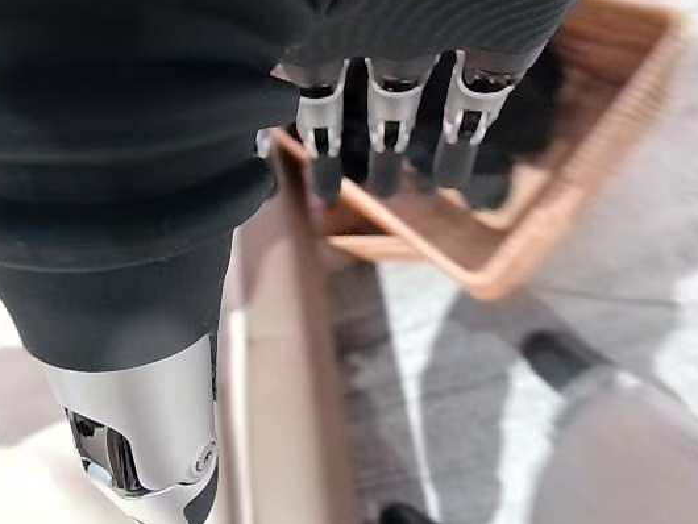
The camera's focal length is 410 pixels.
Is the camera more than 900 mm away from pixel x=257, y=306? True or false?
false

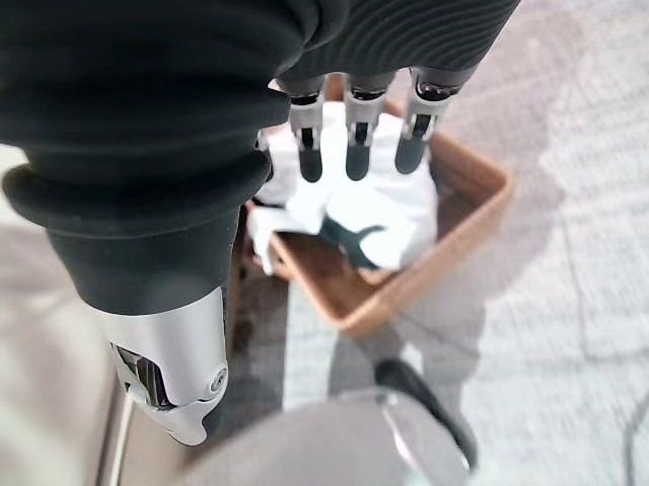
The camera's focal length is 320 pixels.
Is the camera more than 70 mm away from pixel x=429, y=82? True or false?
true

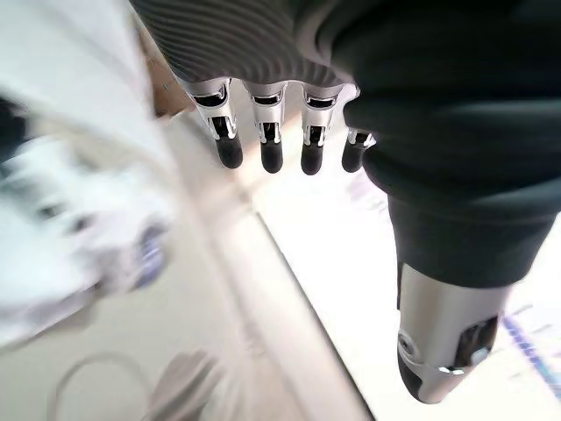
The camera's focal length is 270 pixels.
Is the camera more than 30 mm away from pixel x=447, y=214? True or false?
true

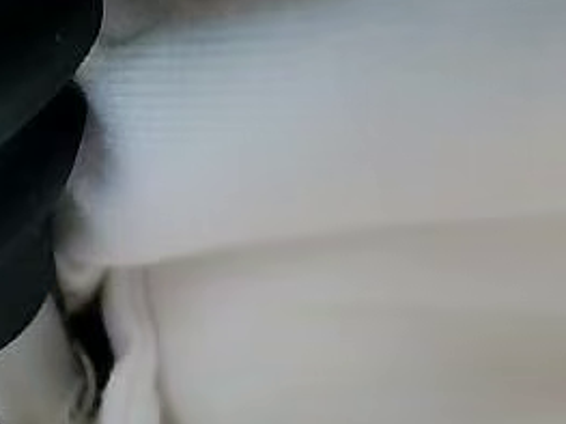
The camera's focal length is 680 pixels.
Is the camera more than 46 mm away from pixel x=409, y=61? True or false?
true

